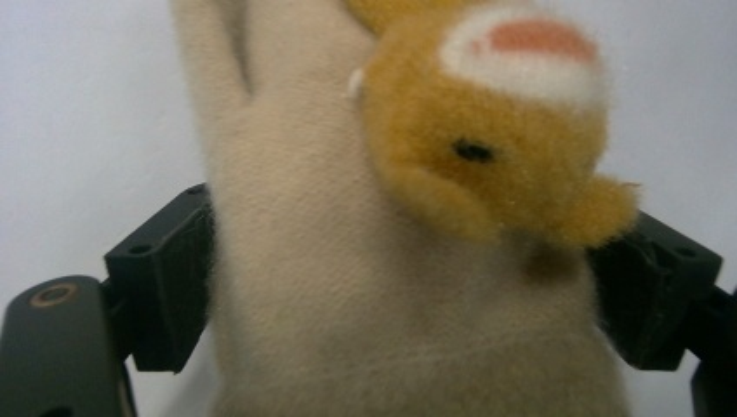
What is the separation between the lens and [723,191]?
111mm

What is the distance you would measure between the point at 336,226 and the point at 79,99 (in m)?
0.108

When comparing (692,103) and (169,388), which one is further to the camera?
(692,103)

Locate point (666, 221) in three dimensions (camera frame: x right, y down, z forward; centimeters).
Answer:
(8.6, 0.4, 10.8)

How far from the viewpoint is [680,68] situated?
120mm

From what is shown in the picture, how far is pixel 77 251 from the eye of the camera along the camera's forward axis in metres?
0.109

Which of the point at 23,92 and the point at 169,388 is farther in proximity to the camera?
the point at 23,92

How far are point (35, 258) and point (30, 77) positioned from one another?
0.199ft

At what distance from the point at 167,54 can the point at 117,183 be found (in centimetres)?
4.5

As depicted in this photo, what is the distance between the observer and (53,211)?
11.2 centimetres

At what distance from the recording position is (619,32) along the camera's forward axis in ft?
0.404

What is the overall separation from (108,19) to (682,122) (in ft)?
0.623

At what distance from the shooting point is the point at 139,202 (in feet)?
0.367

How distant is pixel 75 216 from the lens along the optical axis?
111 millimetres

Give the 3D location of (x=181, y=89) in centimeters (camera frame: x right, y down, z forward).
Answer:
(-6.0, -3.8, 12.1)

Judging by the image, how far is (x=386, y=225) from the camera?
0.228 feet
